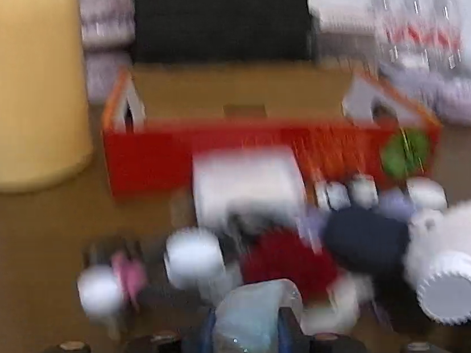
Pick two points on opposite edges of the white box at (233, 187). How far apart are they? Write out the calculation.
Physical size ≈ 8.3 cm
Opposite edges: (193, 189), (303, 186)
Apparent size = √((303 − 193)² + (189 − 186)²) = 110 px
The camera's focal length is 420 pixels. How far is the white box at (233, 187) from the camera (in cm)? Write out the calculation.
Distance from the camera = focal length × physical size ÷ apparent size = 420 × 8.3 ÷ 110 = 31.7 cm
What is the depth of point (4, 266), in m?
0.283
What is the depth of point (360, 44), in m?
0.571
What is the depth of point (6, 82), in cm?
32.4
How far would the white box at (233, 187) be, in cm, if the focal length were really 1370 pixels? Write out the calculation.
Distance from the camera = focal length × physical size ÷ apparent size = 1370 × 8.3 ÷ 110 = 103.4 cm
